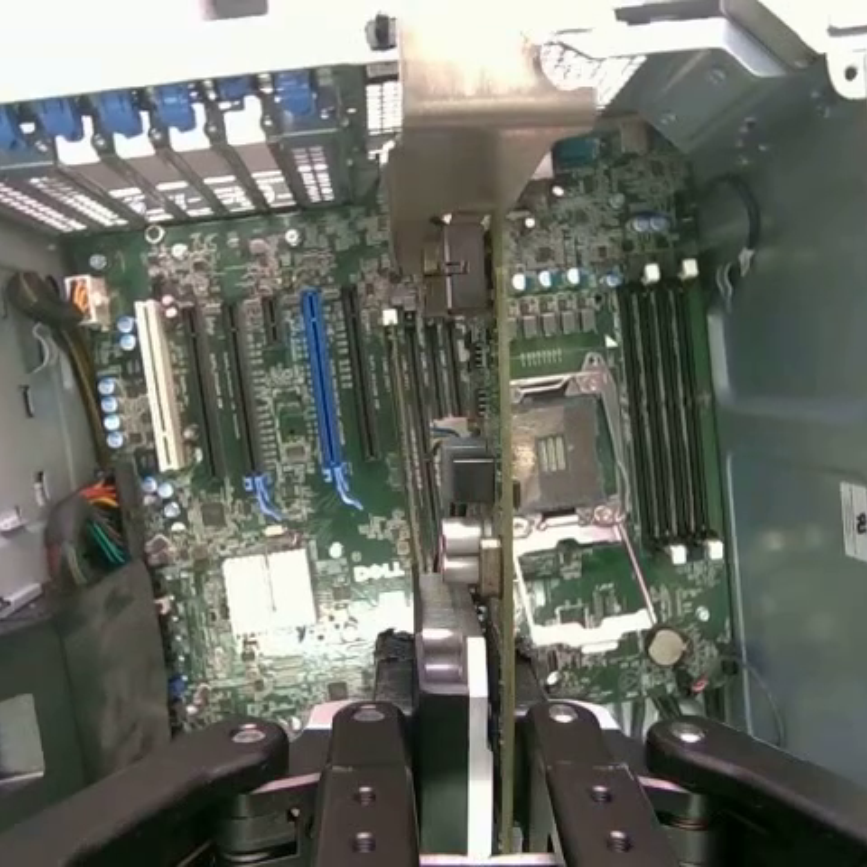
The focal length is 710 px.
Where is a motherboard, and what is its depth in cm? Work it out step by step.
Position in the image: (271, 362)
Opposite edges: (138, 510), (711, 399)
Span in pixels = sqrt((711 - 138)^2 + (510 - 399)^2) = 584 px
Real span: about 30.9 cm
Depth = focal length * real span / span in pixels = 710 * 30.9 / 584 = 37.6 cm
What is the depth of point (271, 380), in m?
0.370
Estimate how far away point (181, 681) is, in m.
0.380
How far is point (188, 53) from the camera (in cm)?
21.3
